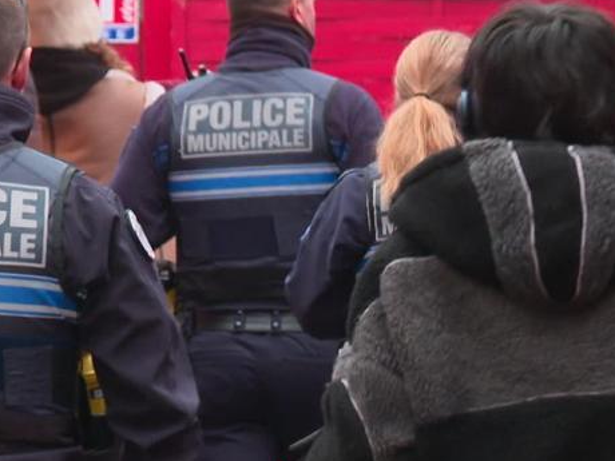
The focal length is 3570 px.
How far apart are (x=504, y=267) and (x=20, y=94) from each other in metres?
2.46

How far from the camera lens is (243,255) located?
10400 mm

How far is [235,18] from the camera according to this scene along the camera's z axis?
36.7 feet

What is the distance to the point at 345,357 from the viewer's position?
5310 mm

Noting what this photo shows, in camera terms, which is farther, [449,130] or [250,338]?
[250,338]

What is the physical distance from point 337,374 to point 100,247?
169cm

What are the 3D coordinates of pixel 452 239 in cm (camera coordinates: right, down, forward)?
(20, 1, 505)

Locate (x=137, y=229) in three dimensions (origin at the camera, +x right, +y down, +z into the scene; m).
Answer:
(-0.34, 0.00, 7.11)

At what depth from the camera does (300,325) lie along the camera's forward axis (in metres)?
9.83

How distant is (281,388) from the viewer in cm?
1014

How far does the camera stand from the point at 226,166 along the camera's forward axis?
1047 centimetres

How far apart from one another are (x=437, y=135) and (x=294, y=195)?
6.26ft

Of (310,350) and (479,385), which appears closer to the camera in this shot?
(479,385)

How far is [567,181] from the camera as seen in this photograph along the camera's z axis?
5007mm

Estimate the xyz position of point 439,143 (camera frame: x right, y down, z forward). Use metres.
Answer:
(0.32, -0.21, 8.56)

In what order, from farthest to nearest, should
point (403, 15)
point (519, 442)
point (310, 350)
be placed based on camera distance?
1. point (403, 15)
2. point (310, 350)
3. point (519, 442)

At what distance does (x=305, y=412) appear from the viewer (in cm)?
1012

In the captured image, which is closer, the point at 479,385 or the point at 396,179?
the point at 479,385

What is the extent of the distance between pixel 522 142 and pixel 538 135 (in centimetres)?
7

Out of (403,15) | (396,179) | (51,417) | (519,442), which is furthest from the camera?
(403,15)

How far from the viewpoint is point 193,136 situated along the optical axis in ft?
34.6

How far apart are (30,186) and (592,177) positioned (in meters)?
2.18

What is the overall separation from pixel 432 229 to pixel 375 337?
0.63 feet
